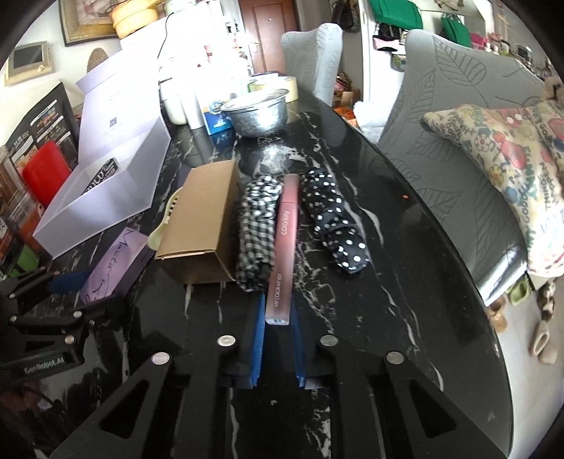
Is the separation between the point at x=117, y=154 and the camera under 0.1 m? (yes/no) No.
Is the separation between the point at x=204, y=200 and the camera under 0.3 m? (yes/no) Yes.
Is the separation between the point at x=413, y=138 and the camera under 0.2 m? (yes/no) No.
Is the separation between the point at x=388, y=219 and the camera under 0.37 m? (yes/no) Yes.
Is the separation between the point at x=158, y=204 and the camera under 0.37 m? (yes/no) Yes.
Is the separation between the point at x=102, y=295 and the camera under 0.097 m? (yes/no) No.
